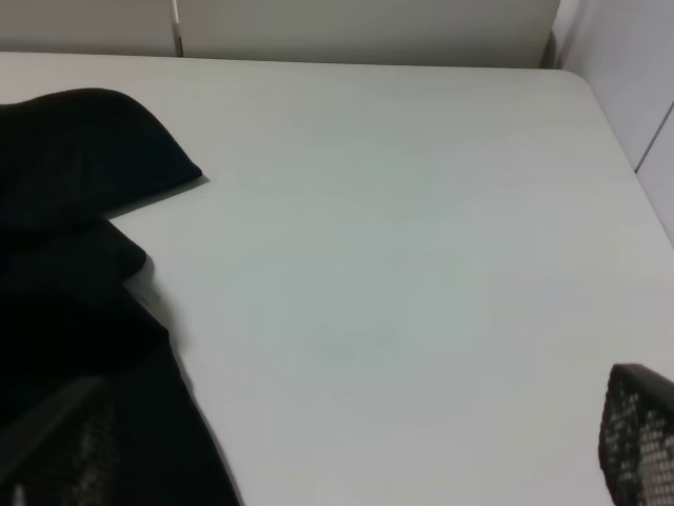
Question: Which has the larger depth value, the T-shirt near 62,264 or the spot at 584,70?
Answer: the spot at 584,70

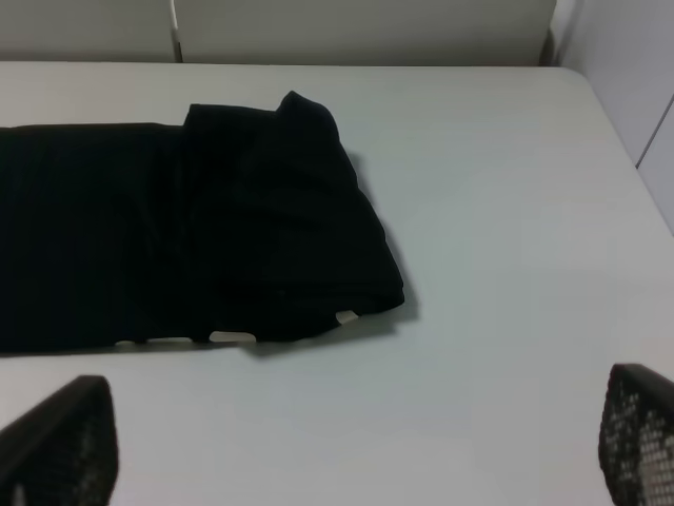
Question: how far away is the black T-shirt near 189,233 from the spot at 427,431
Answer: about 0.222 meters

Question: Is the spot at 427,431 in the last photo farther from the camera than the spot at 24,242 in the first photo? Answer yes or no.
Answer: no

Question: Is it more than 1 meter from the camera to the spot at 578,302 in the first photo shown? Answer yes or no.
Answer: no

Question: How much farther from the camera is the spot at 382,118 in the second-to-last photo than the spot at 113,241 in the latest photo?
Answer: 0.140 meters

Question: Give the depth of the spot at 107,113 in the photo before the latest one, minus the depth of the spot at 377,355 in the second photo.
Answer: 0.108 meters

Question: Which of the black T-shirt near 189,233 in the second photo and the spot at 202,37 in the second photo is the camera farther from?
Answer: the spot at 202,37 in the second photo

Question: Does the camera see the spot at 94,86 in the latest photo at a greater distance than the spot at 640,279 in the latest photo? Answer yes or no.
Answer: yes

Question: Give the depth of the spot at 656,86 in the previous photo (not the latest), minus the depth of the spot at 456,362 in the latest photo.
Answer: 0.122 meters

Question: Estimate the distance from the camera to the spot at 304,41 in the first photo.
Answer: about 0.693 meters

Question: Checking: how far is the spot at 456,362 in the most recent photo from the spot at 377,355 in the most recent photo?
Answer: about 0.054 meters

